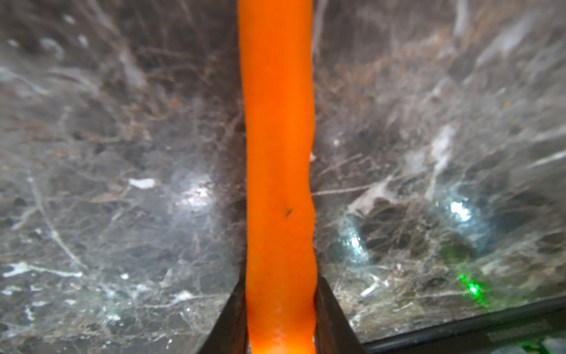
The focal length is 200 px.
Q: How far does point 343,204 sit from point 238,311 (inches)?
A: My estimate is 2.1 inches.
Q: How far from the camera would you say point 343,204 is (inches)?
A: Looks like 3.0 inches.
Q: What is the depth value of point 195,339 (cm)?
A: It's roughly 11.5 centimetres from the lens.
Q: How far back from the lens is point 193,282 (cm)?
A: 9.3 centimetres, roughly.
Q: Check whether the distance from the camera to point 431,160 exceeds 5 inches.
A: nope
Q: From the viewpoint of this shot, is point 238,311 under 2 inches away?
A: nope
